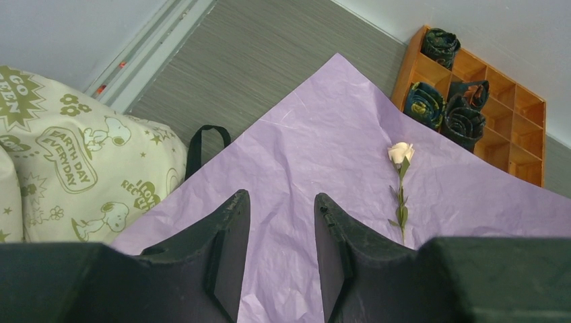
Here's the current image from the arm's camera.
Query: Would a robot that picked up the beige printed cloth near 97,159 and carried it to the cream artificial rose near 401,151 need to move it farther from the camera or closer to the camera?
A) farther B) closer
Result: A
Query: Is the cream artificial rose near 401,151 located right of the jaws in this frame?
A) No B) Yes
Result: B
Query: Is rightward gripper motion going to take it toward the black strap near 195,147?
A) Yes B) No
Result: B
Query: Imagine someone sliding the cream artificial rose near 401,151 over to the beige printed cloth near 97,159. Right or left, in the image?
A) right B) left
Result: B
